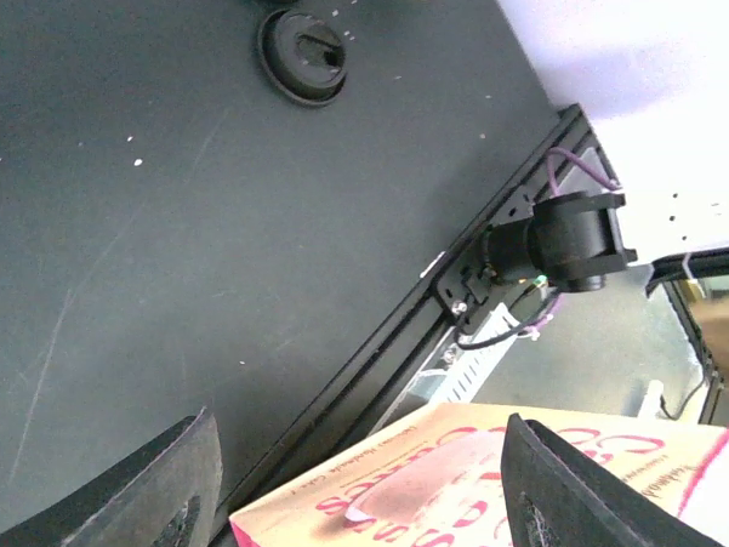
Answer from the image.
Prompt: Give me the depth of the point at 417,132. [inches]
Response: 19.5

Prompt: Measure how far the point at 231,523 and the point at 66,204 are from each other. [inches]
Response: 9.6

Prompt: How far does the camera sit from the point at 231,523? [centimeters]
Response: 33.0

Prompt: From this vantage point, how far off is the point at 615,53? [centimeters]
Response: 62.0

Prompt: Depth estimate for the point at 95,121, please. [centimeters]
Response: 32.0

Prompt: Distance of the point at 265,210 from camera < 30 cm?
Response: no

